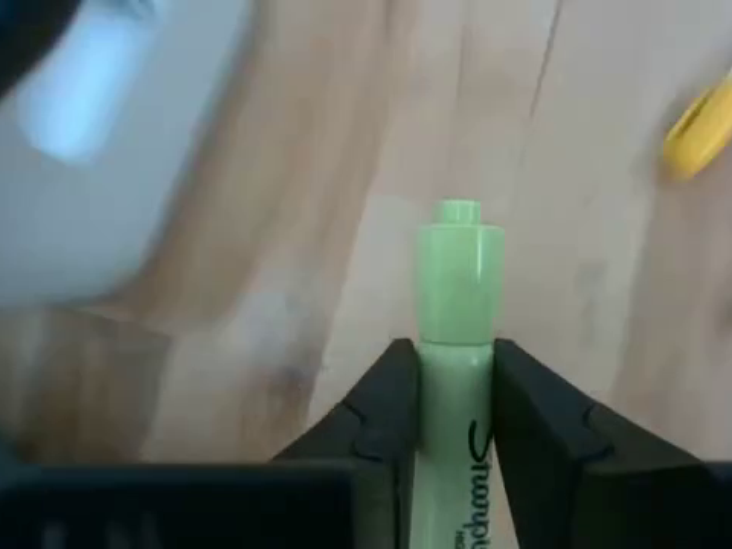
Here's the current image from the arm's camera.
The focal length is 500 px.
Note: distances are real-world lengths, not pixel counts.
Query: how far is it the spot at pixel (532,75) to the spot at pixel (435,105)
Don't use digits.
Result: thirty-three millimetres
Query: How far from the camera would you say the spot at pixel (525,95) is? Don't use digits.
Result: one hundred fifty-four millimetres
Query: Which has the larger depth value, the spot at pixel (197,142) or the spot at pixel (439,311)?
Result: the spot at pixel (197,142)
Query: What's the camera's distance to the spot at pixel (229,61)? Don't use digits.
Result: one hundred fifty-six millimetres
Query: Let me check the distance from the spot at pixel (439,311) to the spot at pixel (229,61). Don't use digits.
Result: one hundred eleven millimetres
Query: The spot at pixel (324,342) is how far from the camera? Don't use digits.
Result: one hundred forty-eight millimetres
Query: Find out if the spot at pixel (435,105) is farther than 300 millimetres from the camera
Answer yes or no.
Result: no
